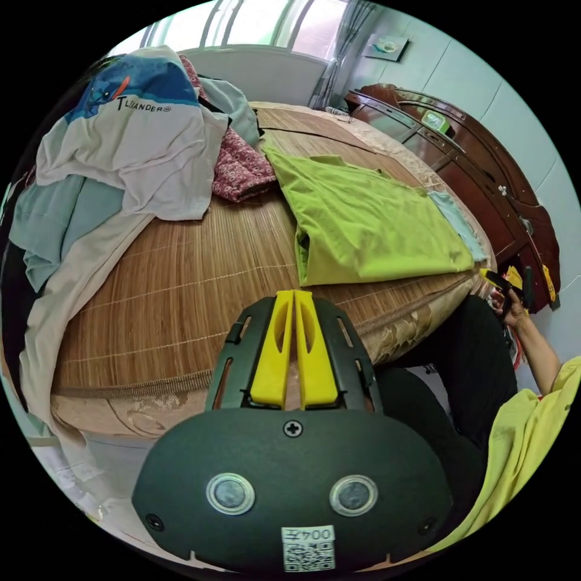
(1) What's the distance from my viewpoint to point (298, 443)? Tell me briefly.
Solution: 42 mm, roughly.
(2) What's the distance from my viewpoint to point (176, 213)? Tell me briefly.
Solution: 266 mm, roughly.
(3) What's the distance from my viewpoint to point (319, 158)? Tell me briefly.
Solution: 480 mm, roughly.
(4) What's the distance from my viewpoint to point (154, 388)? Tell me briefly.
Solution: 156 mm, roughly.
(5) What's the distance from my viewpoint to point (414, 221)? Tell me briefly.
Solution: 473 mm, roughly.
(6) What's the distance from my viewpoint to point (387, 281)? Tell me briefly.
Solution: 314 mm, roughly.
